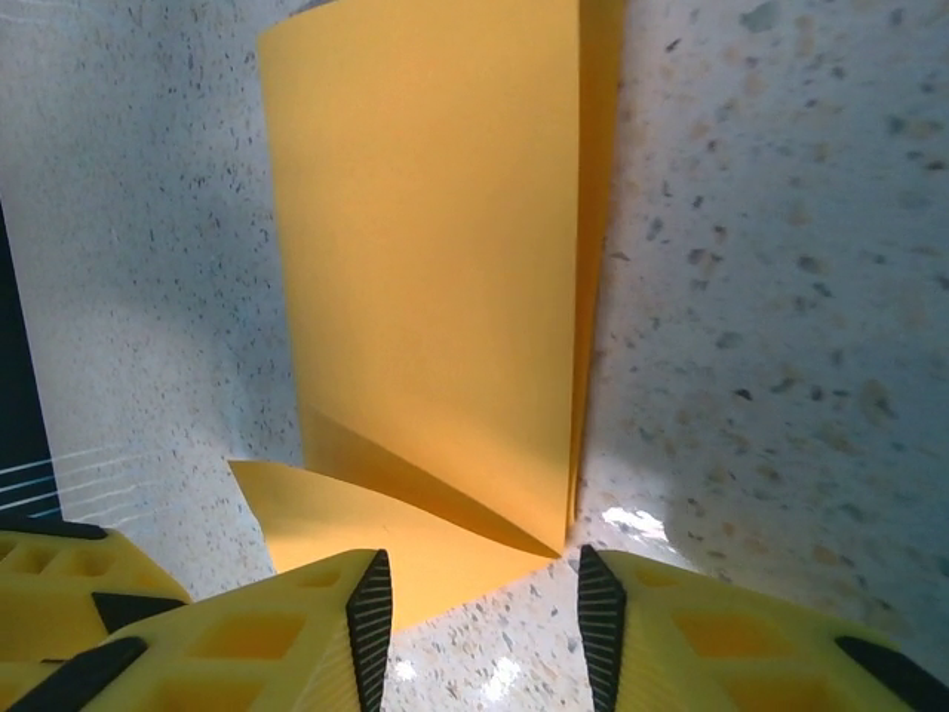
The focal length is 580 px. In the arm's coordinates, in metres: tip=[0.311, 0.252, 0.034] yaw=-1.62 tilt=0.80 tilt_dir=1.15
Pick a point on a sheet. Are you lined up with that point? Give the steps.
Sheet: pixel (430, 267)
Where the gripper would land if lowered vertically: (575, 525)
Error right in the picture ≈ -0.034 m
Error up in the picture ≈ 0.048 m
Picture right, in the arm's axes = (cos(yaw), sin(yaw)) = (cos(-1.62), sin(-1.62)) = (-0.049, -0.999)
Picture up, in the arm's axes = (-sin(yaw), cos(yaw)) = (0.999, -0.049)
Move = error right * picture right + error up * picture up = -0.034 * (-0.049, -0.999) + 0.048 * (0.999, -0.049) = (0.050, 0.032) m
Target = tip + move = (0.311, 0.252) + (0.050, 0.032) = (0.361, 0.284) m
Length of the move = sqrt(0.050^2 + 0.032^2) = 0.059 m
Lined up (within 0.02 m)? 0.059 >= 0.02, so no
